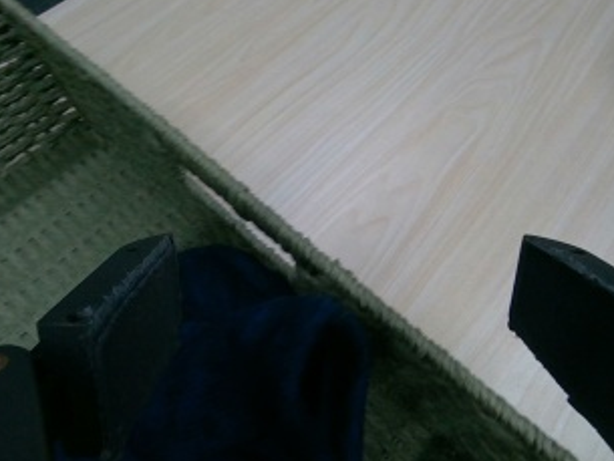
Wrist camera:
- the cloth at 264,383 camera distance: 13.0 centimeters.
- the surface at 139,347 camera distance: 7.7 centimeters.
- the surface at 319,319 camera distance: 13.5 centimeters.
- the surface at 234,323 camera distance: 14.2 centimeters.
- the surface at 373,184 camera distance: 31.9 centimeters.
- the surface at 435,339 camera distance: 27.2 centimeters.
